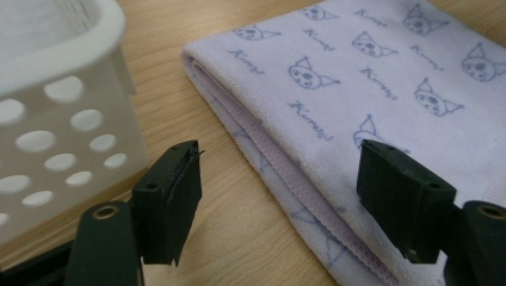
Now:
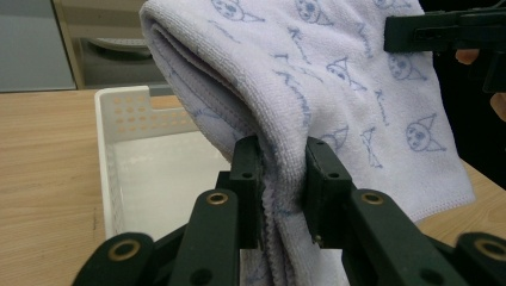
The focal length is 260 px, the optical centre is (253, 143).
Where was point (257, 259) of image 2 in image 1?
moved
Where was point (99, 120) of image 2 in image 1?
out of view
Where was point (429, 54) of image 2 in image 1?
moved
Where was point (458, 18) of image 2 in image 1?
moved
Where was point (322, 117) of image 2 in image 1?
moved
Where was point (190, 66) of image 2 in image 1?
moved
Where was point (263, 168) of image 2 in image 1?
moved
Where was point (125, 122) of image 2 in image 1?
out of view
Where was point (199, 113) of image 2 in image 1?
moved
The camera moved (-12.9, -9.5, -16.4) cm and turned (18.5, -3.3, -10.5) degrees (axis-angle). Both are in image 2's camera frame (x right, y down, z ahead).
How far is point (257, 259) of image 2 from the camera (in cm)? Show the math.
In image 1: it moved, so can't triangulate
Depth ≈ 9.4 cm
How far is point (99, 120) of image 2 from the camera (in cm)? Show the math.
In image 1: out of view, so can't triangulate
Depth ≈ 28.4 cm
